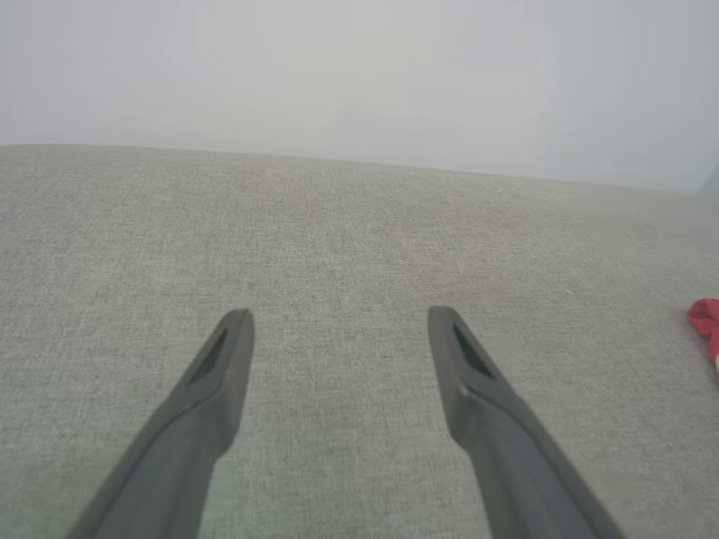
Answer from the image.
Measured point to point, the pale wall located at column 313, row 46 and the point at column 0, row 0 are 12.8 in apart.
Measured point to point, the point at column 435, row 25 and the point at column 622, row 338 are 16.0 in apart.
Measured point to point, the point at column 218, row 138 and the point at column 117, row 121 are 4.7 in apart.
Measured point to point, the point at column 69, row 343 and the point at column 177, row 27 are 15.7 in apart.
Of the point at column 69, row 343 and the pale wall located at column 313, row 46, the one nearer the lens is the point at column 69, row 343.
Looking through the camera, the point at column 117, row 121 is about 19.8 in away.
